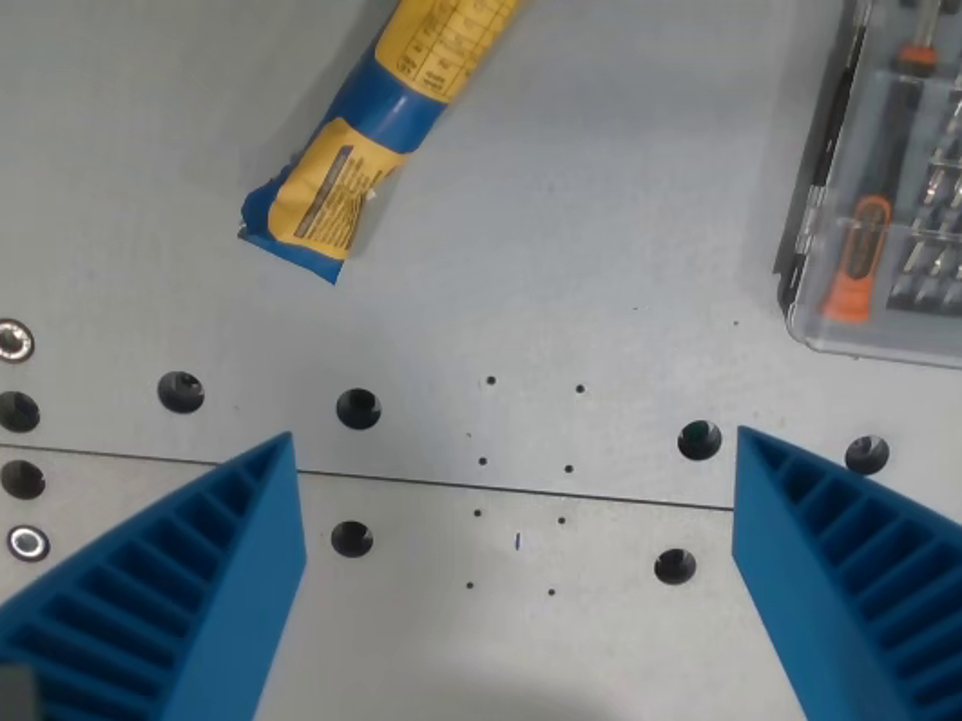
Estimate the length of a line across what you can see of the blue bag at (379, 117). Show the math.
Actual size: about 3.2 cm
Endpoints: (339, 91), (420, 145)
Size in pixels = sqrt((420 - 339)^2 + (145 - 91)^2) = 97 px
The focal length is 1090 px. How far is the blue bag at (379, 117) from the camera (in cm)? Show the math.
Depth = focal length * actual size / size in pixels = 1090 * 3.2 / 97 = 36.0 cm
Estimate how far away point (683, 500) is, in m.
0.471
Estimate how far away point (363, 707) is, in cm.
51.5
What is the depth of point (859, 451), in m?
0.462
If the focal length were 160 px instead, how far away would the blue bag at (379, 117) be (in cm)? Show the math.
Depth = focal length * actual size / size in pixels = 160 * 3.2 / 97 = 5.3 cm
